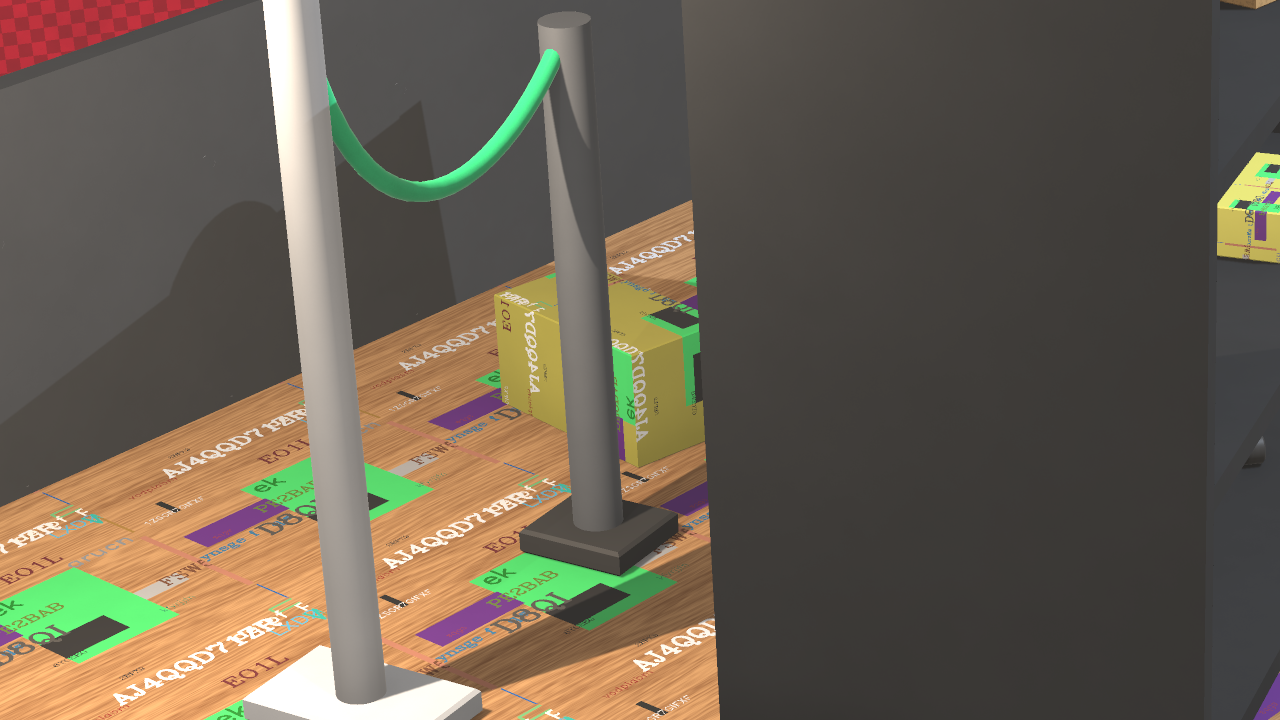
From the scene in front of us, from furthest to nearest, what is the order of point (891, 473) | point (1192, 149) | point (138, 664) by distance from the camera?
point (138, 664) > point (891, 473) > point (1192, 149)

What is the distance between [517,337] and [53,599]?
0.339 m

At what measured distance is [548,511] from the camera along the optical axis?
76.55 inches

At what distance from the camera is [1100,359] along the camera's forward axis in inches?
61.65

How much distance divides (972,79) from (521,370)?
2.008ft

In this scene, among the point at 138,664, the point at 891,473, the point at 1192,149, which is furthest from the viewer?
the point at 138,664

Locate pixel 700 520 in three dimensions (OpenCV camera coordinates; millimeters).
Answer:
(34, 91, 1957)

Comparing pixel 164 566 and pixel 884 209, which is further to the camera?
pixel 164 566

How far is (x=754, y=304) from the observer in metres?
1.630

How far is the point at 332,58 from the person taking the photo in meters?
2.230

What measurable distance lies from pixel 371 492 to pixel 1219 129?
63.6cm

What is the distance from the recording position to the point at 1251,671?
5.696 feet

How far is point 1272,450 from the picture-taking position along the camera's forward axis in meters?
1.968

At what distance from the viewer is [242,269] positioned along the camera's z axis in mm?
2216

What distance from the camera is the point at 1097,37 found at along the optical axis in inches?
59.22

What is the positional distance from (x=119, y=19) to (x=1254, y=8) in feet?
10.512

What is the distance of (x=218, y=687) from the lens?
71.22 inches

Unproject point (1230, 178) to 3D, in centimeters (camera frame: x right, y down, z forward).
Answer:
(26.5, -8.2, 154.4)

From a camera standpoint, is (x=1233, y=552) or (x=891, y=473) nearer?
(x=891, y=473)

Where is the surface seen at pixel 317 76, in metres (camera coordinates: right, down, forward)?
(-0.152, -0.134, 1.622)

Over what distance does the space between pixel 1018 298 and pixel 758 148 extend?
139mm

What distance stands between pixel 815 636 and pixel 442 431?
17.96 inches
